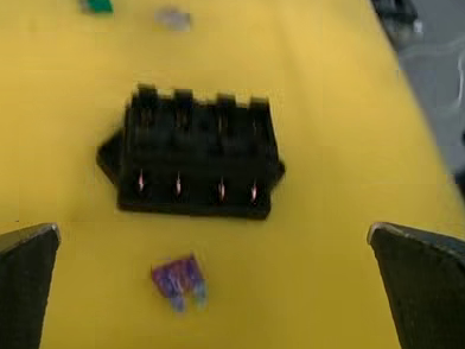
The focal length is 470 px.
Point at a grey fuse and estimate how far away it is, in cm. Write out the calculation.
Position in the image: (171, 17)
Opposite edges: (154, 18), (190, 18)
Apparent size = 190 - 154 = 36 px
True size ≈ 2.2 cm
Distance from the camera = focal length * true size / apparent size = 470 * 2.2 / 36 = 28.7 cm
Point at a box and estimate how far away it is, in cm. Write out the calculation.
Position in the image: (196, 154)
Opposite edges: (103, 146), (280, 159)
Apparent size = sqrt((280 - 103)^2 + (159 - 146)^2) = 177 px
True size ≈ 7.6 cm
Distance from the camera = focal length * true size / apparent size = 470 * 7.6 / 177 = 20.2 cm
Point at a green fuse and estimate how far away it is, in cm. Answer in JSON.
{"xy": [95, 1], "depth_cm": 27.4}
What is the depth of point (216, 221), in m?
0.200
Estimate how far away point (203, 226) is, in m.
0.197
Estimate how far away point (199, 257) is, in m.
0.188
